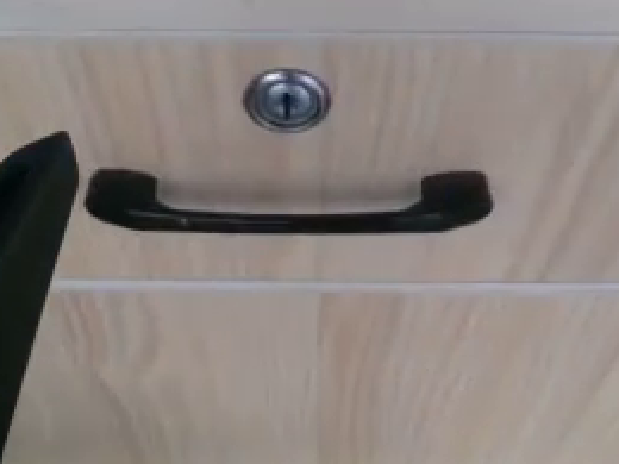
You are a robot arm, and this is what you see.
Q: From this vantage point, how far off is the lock located at 286,101 in centimetres? Format: JSON
A: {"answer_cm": 22.7}
Q: Length of the straight line joining the lock located at 286,101 and the point at 472,110 in centimetres? Format: JSON
A: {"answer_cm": 5.6}
Q: How far does the camera sit from the point at 472,174 in centimetres? Format: JSON
A: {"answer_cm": 25.1}
Q: Does the point at 310,239 or the point at 472,110 sit farther from the camera? Format: JSON
A: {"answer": "point at 310,239"}
Q: please estimate depth for the point at 94,265
In centimetres, please. Format: JSON
A: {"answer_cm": 30.4}
